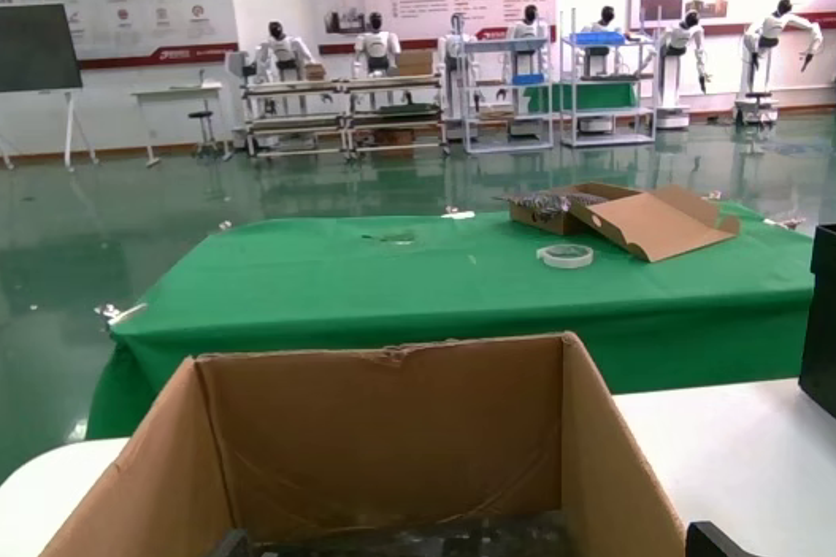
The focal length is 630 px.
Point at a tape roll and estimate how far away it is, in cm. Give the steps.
Pixel: (565, 254)
Endpoints: (536, 256), (592, 256)
Span in the image = 592 - 536 = 56 px
Physical span ≈ 9.5 cm
Depth = focal length * physical span / span in the image = 630 * 9.5 / 56 = 106.9 cm
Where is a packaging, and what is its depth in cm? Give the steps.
Pixel: (660, 222)
Endpoints: (511, 217), (737, 226)
Span in the image = sqrt((737 - 511)^2 + (226 - 217)^2) = 226 px
Physical span ≈ 43.8 cm
Depth = focal length * physical span / span in the image = 630 * 43.8 / 226 = 122.1 cm
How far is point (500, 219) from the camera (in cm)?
134.0
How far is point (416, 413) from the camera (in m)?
0.405
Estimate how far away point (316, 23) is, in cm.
700.5
